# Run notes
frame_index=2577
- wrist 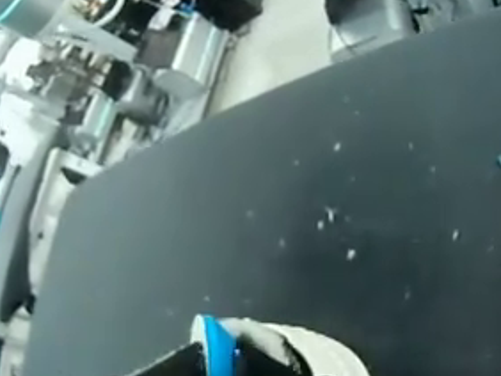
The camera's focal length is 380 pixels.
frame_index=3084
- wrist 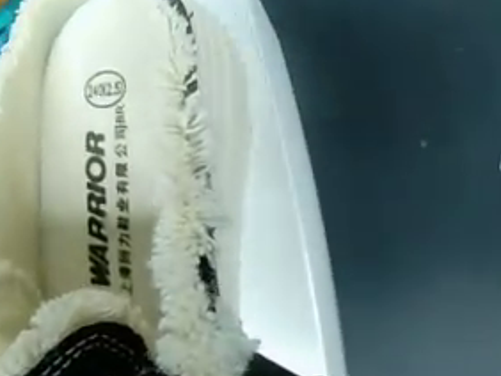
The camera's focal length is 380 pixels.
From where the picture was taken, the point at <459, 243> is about 272 millimeters away.
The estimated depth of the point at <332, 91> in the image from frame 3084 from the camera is 314 millimeters.
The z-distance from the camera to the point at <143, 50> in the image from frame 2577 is 1823 millimeters.
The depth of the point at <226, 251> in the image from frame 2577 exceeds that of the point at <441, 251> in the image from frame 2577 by 94 millimeters.
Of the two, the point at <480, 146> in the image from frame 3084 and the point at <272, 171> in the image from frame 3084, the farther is the point at <480, 146> in the image from frame 3084.
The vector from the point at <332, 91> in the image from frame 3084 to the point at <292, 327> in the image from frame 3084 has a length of 217 millimeters.
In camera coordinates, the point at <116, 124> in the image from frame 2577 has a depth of 3165 millimeters.
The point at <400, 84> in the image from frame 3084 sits 299 millimeters from the camera.
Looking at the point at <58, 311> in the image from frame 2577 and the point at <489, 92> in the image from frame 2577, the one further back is the point at <58, 311> in the image from frame 2577.
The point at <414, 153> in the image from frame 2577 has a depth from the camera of 158 millimeters.
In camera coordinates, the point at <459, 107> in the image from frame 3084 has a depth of 284 millimeters.
